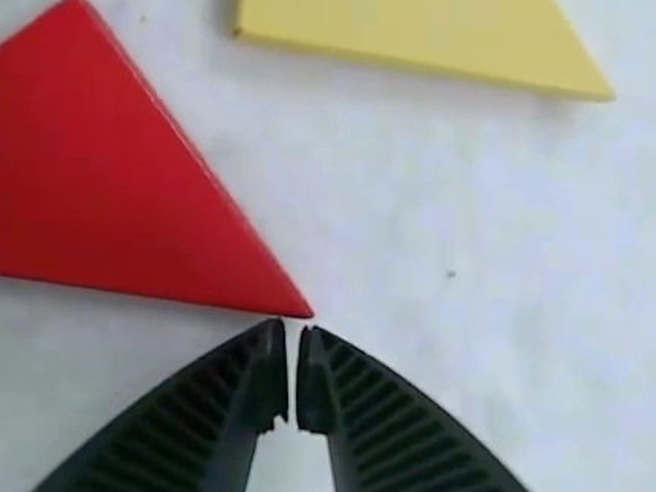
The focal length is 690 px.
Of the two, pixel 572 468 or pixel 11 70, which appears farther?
pixel 572 468

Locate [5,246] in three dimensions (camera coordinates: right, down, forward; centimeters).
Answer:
(-5.4, 0.0, 11.5)

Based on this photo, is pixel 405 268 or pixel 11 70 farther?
pixel 405 268

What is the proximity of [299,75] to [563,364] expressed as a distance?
0.081 m

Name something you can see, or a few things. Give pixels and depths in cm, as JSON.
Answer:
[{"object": "red triangle", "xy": [46, 177], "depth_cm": 11.4}]

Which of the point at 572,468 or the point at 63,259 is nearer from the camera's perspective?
the point at 63,259

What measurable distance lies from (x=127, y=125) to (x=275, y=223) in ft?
0.110

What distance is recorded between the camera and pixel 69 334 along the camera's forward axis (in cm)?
12.9

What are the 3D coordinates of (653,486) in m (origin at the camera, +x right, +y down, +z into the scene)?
(0.071, 0.053, 0.157)

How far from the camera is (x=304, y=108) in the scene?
0.425ft

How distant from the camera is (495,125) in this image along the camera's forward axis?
13.7 centimetres

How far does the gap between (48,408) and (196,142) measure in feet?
0.191

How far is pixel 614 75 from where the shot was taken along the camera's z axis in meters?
0.139

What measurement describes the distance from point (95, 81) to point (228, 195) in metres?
0.029

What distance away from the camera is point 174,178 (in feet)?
0.389

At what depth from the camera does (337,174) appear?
13.3 centimetres

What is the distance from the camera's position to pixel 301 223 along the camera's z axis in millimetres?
133

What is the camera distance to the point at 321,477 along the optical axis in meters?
0.143
